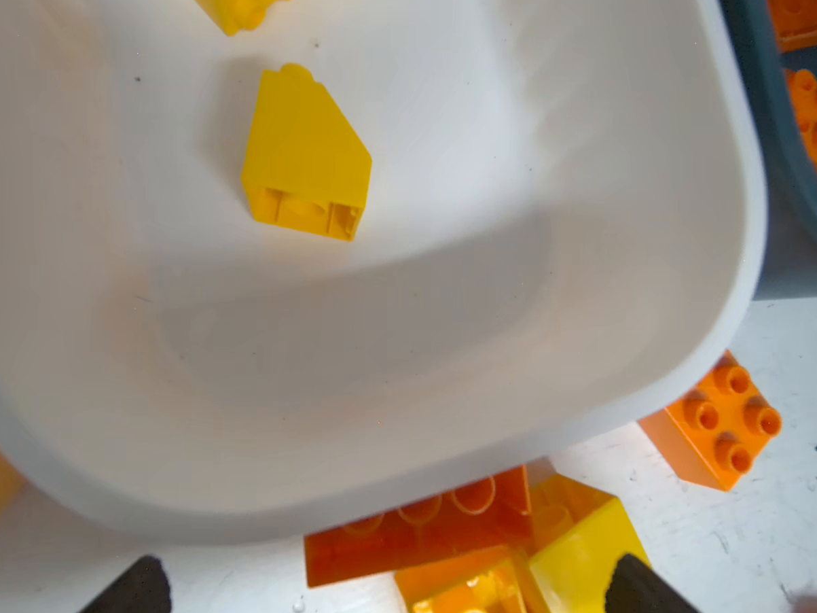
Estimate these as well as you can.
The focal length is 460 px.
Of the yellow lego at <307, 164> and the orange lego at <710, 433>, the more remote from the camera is the orange lego.
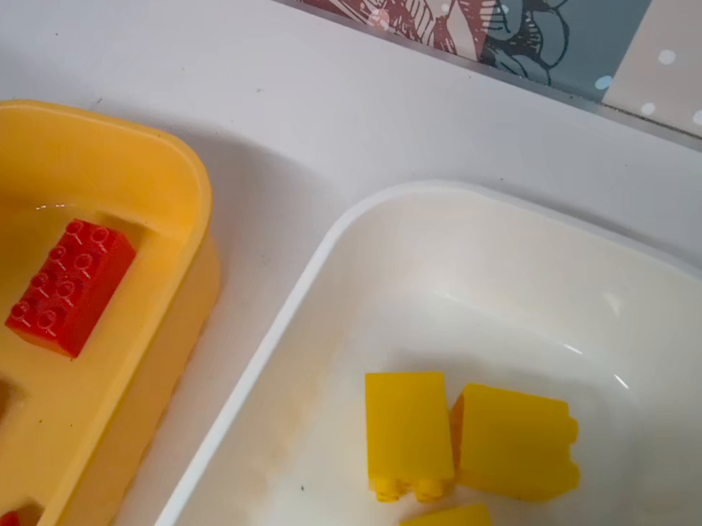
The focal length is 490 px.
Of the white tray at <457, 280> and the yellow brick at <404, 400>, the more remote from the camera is the white tray.
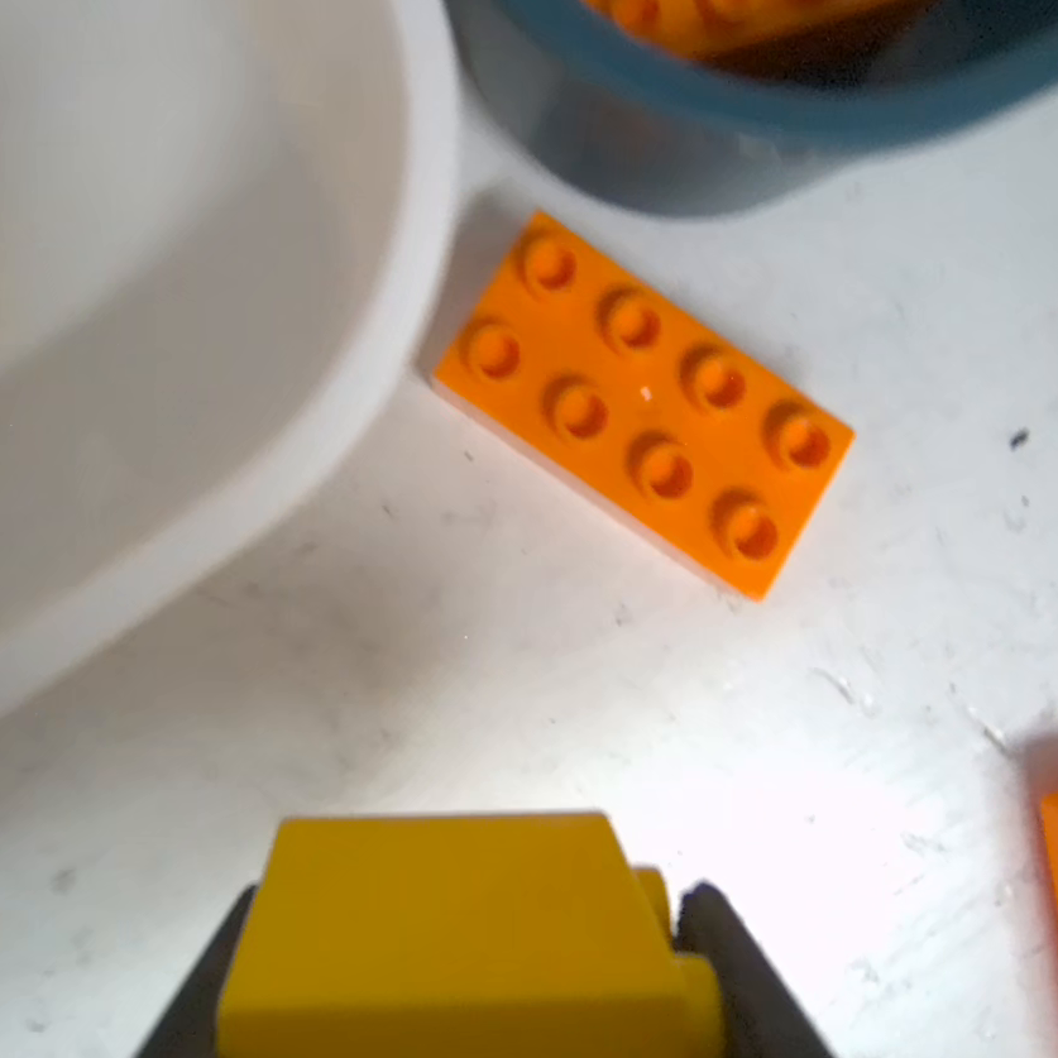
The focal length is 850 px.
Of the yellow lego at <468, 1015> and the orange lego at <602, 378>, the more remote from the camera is the orange lego.
